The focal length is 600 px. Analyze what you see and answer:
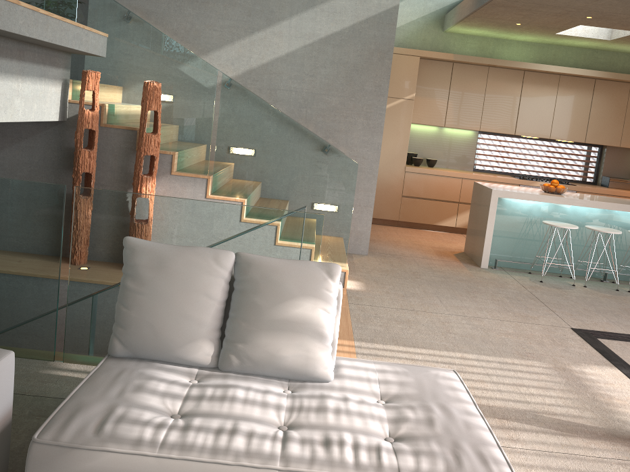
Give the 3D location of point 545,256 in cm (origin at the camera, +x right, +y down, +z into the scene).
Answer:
(249, 22, 648)

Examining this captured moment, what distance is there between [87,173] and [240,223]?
2507 mm

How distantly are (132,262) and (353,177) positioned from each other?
300 centimetres

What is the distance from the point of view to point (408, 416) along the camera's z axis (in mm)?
2336

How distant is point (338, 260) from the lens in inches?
213

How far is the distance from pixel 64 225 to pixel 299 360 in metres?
3.55

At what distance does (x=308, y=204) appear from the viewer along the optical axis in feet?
17.4

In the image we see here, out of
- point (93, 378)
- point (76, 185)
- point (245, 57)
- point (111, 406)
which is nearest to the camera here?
point (111, 406)

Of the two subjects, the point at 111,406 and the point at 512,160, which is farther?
the point at 512,160

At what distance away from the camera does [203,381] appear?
2497 millimetres

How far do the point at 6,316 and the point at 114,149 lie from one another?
7.17 ft

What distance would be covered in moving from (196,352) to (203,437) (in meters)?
0.55

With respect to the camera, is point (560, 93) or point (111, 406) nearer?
point (111, 406)

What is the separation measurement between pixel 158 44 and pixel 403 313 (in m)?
3.07

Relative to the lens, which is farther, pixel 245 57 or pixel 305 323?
pixel 245 57

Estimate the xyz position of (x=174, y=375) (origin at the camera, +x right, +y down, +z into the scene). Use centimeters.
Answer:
(-57, 56, 249)

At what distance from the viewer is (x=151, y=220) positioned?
3190 mm

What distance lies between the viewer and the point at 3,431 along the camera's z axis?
212cm

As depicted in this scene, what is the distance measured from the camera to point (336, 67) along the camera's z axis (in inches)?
250

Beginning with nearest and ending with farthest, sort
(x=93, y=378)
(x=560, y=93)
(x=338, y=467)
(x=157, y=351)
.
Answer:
(x=338, y=467)
(x=93, y=378)
(x=157, y=351)
(x=560, y=93)

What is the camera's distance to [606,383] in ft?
12.9

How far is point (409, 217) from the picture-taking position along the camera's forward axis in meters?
8.73

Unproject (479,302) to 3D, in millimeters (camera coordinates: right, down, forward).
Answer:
(1472, 594, 5401)
